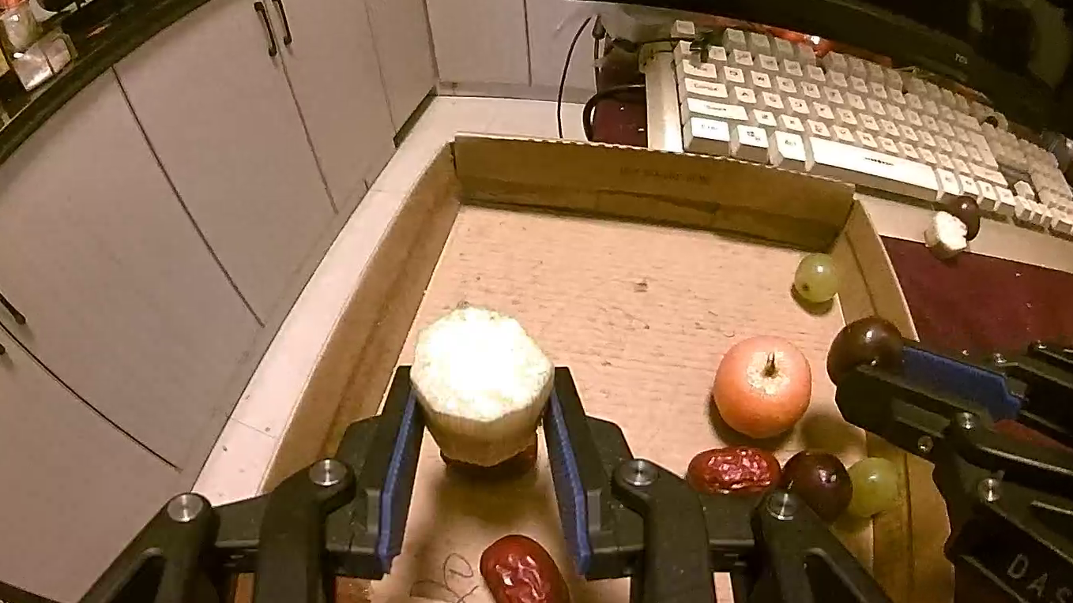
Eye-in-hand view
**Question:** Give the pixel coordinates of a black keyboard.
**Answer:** Not in this picture

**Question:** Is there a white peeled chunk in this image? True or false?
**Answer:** True

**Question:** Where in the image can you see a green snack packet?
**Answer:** No green snack packet visible

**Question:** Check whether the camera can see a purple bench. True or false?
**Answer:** False

